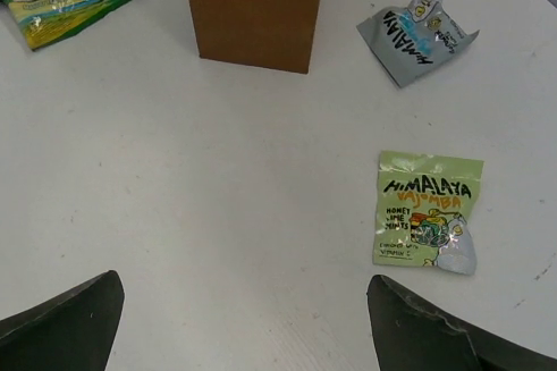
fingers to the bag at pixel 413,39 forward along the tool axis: 35.3 cm.
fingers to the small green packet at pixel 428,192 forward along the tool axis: 19.7 cm.
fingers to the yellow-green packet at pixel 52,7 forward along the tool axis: 36.7 cm.
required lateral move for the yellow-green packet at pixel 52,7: Left.
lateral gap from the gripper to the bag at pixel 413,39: Right by 15.5 cm.
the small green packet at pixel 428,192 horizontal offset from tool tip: Right by 15.1 cm.
